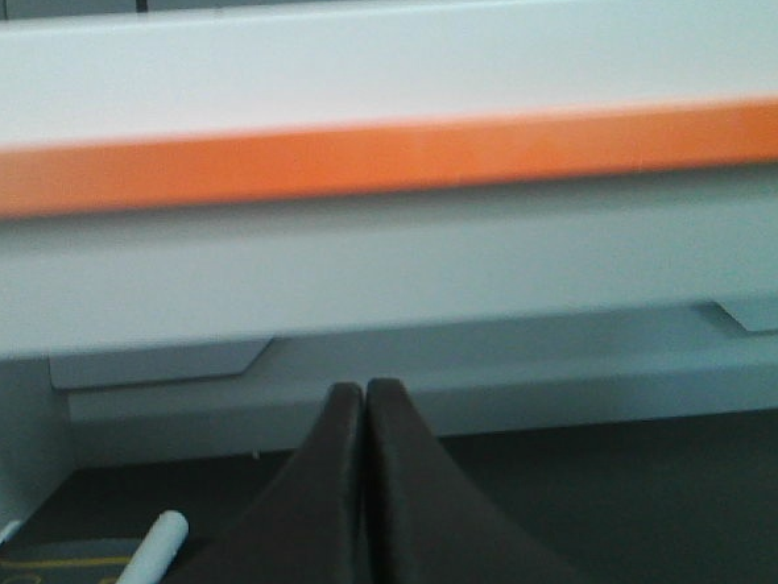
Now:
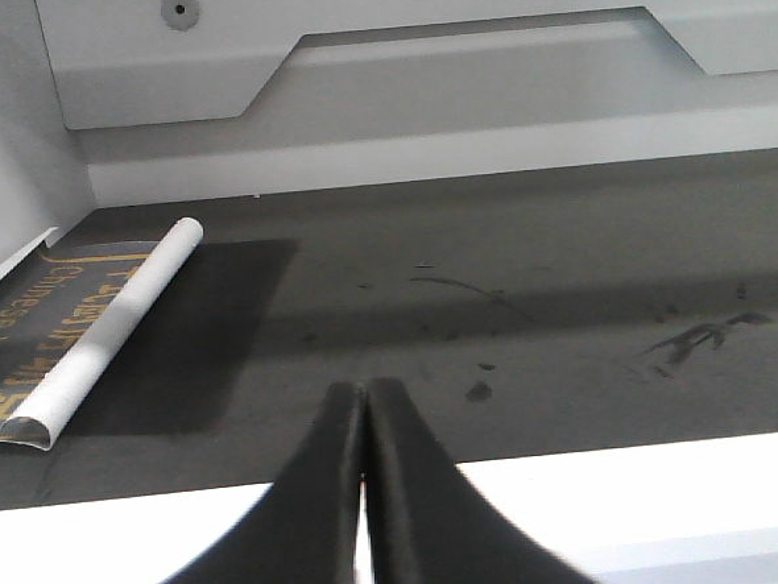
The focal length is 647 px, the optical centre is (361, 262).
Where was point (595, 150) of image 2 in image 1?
[632, 408]
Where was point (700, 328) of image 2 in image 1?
out of view
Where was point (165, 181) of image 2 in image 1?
[155, 439]
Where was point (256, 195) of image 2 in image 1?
[255, 455]
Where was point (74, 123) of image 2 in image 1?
[62, 382]
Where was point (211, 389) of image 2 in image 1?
out of view
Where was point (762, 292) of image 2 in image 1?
out of view
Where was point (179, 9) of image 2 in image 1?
hidden
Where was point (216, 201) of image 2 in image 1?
[210, 463]
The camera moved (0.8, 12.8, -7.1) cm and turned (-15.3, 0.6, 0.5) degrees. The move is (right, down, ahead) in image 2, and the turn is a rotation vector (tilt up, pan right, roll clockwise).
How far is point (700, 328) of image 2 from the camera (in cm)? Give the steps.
Same point in image 1: out of view, so can't triangulate
Depth ≈ 52.9 cm
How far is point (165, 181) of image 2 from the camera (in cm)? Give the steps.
Same point in image 1: (155, 439)
Lens distortion: small
Corrected for the turn = (155, 439) rotated by (15.3, -0.6, -0.5) degrees = (156, 264)
Parallax in y = 264 − 181 = 83 px
Pixels from centre = 264 − 262 = 2 px
Depth = (focal length × move down − pixels from centre × move ahead) ÷ parallax = (647 × 12.8 − 2 × (-7.1)) ÷ 83 = (8281.6 − (-14.2)) ÷ 83 = 8295.8 ÷ 83 = 99.9 cm
